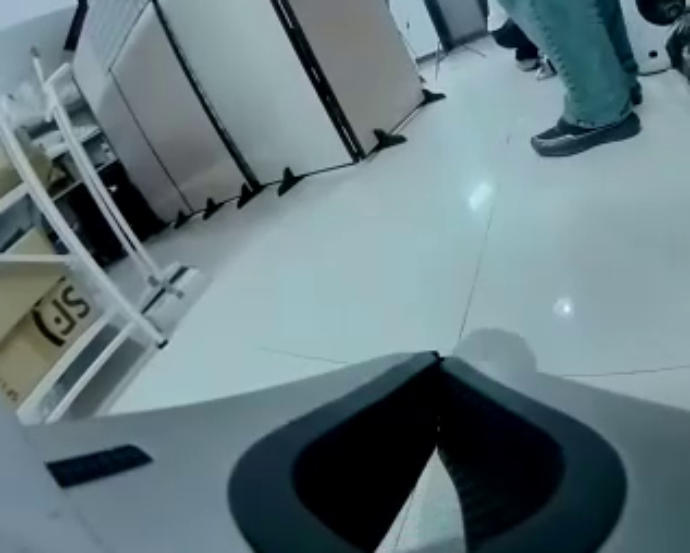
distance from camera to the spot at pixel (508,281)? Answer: roughly 0.50m
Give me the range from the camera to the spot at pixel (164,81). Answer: roughly 1.80m
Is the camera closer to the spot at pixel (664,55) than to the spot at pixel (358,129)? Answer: yep
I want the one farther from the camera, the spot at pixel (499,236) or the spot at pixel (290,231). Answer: the spot at pixel (290,231)
